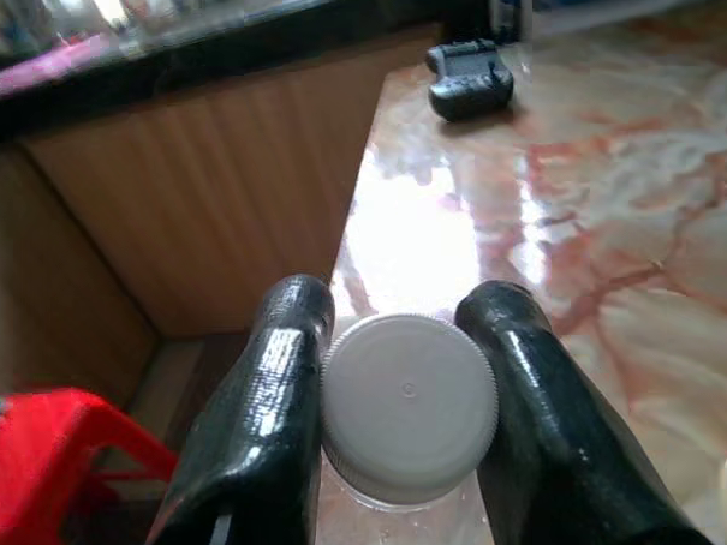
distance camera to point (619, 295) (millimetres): 280
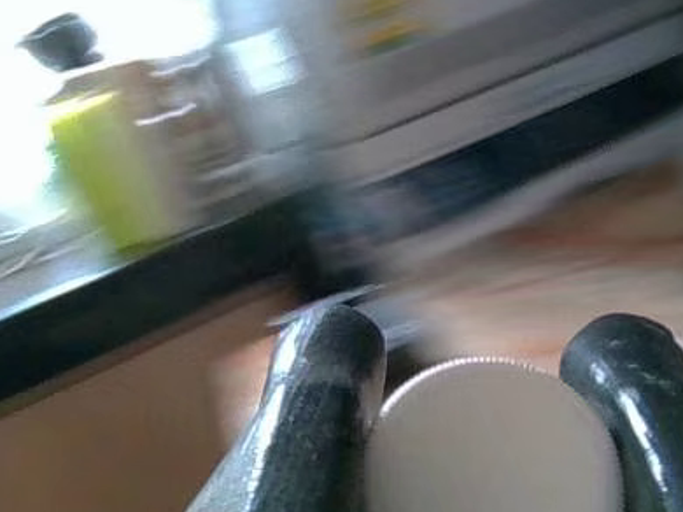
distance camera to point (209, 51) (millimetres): 1010
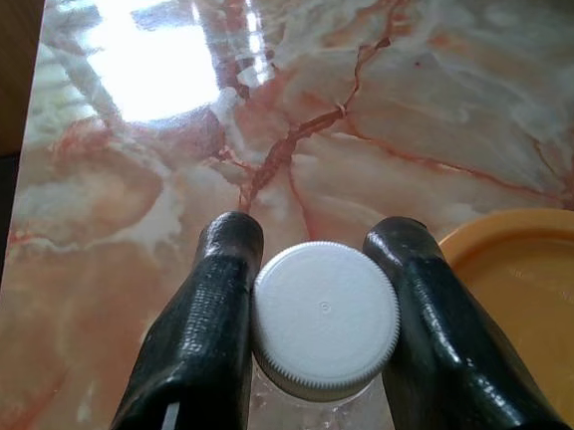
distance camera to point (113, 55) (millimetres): 314
